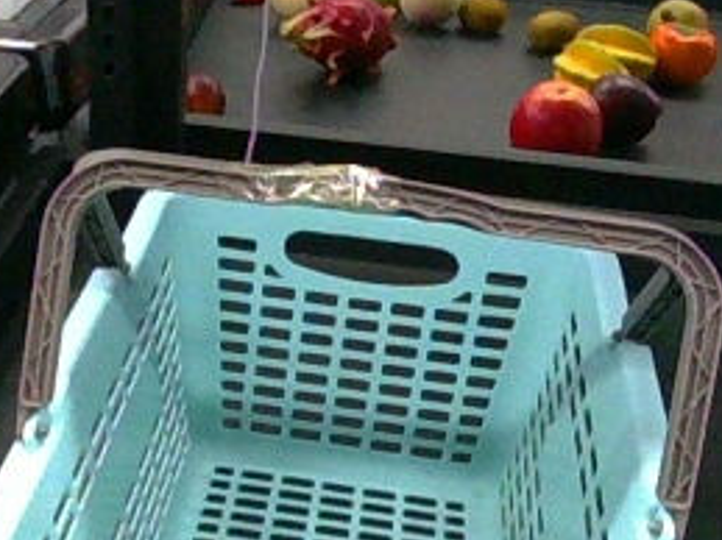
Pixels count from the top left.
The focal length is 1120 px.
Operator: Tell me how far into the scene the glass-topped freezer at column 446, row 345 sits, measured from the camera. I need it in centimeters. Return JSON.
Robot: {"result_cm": null}
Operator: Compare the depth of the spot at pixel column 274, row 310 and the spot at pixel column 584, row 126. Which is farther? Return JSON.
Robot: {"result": "spot at pixel column 584, row 126"}
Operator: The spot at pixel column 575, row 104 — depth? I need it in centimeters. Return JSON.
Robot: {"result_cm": 122.7}
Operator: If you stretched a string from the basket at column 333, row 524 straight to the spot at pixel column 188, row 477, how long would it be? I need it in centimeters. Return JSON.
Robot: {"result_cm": 10.7}
